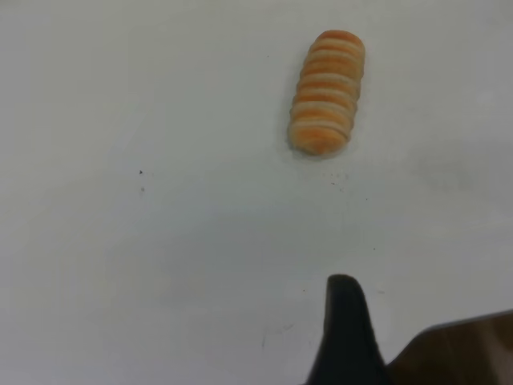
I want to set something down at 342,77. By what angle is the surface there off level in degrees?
16
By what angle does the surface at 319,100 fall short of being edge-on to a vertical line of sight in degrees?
78
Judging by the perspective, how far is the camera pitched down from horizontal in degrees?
62
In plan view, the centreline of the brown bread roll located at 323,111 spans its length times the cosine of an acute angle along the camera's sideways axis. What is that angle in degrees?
76
